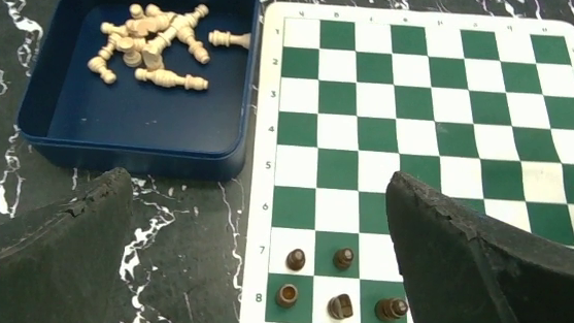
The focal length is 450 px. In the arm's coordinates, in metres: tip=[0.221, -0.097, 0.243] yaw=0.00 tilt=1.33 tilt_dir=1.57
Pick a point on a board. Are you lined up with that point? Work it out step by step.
Board: at (447, 97)
Where the gripper would land if lowered straight down: (253, 274)
Error right in the image ≈ 0.185 m
Error up in the image ≈ 0.165 m
Image right, in the arm's axes = (cos(yaw), sin(yaw)) = (cos(0.00), sin(0.00)) = (1.000, 0.000)
Image up, in the arm's axes = (-sin(yaw), cos(yaw)) = (0.000, 1.000)
Move = error right × image right + error up × image up = 0.185 × (1.000, 0.000) + 0.165 × (0.000, 1.000) = (0.185, 0.165) m
New position = tip + move = (0.221, -0.097) + (0.185, 0.165) = (0.406, 0.068) m
Length of the move = √(0.185² + 0.165²) = 0.248 m
Lined up (within 0.02 m)? 0.248 ≥ 0.02, so no
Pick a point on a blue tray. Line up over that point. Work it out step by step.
Blue tray: at (132, 125)
Where the gripper would land if lowered straight down: (253, 274)
Error right in the image ≈ -0.114 m
Error up in the image ≈ 0.131 m
Image right, in the arm's axes = (cos(yaw), sin(yaw)) = (cos(0.00), sin(0.00)) = (1.000, 0.000)
Image up, in the arm's axes = (-sin(yaw), cos(yaw)) = (0.000, 1.000)
Move = error right × image right + error up × image up = -0.114 × (1.000, 0.000) + 0.131 × (0.000, 1.000) = (-0.114, 0.131) m
New position = tip + move = (0.221, -0.097) + (-0.114, 0.131) = (0.107, 0.034) m
Length of the move = √((-0.114)² + 0.131²) = 0.174 m
Lined up to begin with (within 0.02 m)? 0.174 ≥ 0.02, so no
